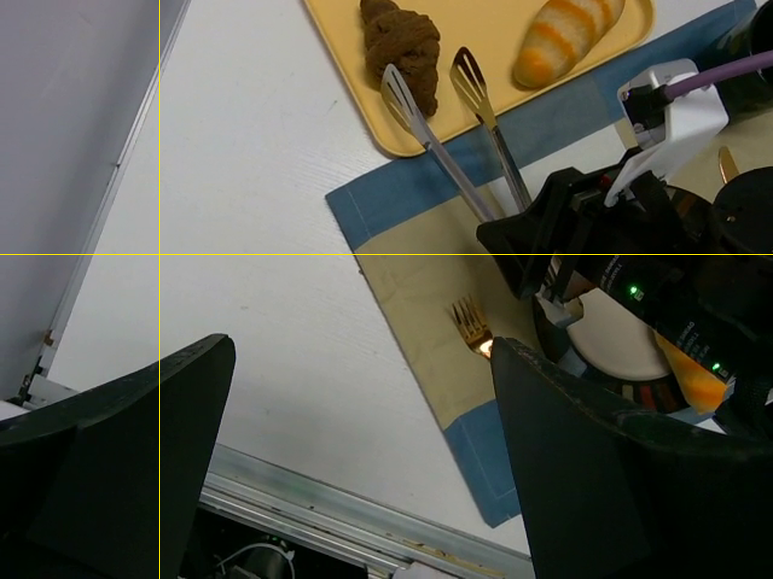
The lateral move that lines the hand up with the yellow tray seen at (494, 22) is 119 millimetres to the right.
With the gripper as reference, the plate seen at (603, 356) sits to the right.
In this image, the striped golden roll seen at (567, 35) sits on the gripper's right.
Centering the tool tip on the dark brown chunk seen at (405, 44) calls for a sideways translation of 27 millimetres to the right.
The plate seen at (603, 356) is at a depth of 463 millimetres.
